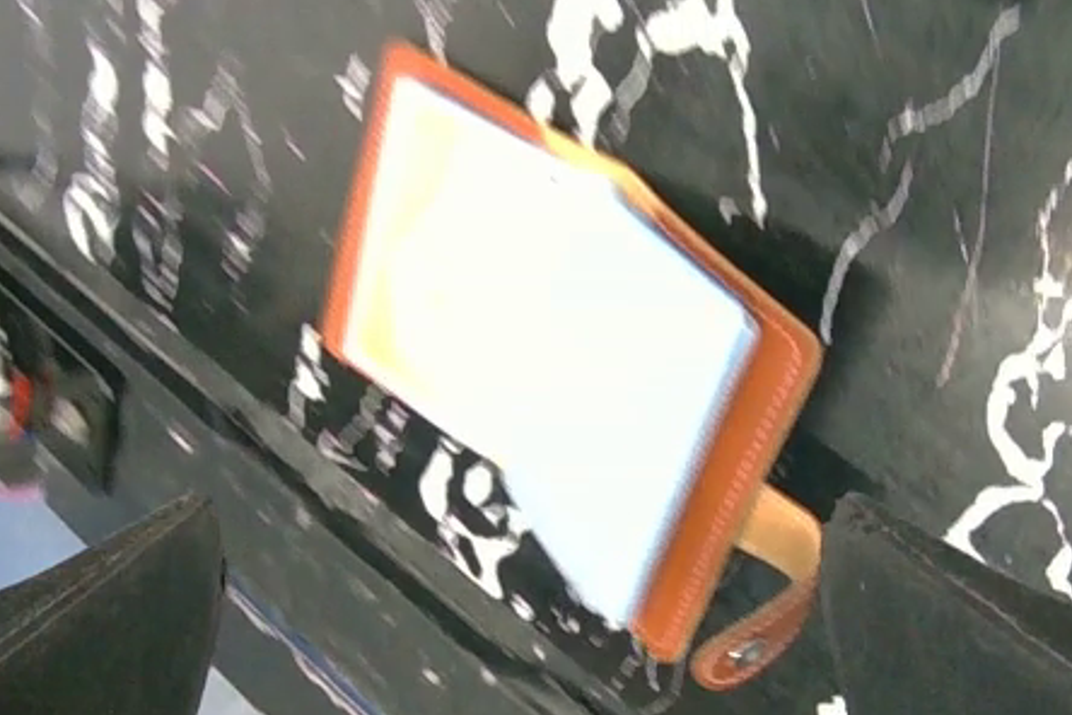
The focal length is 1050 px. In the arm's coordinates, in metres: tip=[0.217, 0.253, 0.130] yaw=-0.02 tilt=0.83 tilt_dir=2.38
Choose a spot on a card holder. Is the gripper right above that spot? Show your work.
Card holder: at (740, 518)
Going straight down, the gripper lands at: (801, 345)
Gap right in the picture ≈ -0.012 m
Gap up in the picture ≈ -0.045 m
Picture right, in the arm's axes = (cos(yaw), sin(yaw)) = (cos(-0.02), sin(-0.02)) = (1.000, -0.020)
Picture up, in the arm's axes = (-sin(yaw), cos(yaw)) = (0.020, 1.000)
Move = gap right * picture right + gap up * picture up = -0.012 * (1.000, -0.020) + (-0.045) * (0.020, 1.000) = (-0.013, -0.045) m
New position = tip + move = (0.217, 0.253) + (-0.013, -0.045) = (0.204, 0.208) m
Distance to move = sqrt((-0.013)^2 + (-0.045)^2) = 0.047 m
Lined up (within 0.02 m)? 0.047 >= 0.02, so no
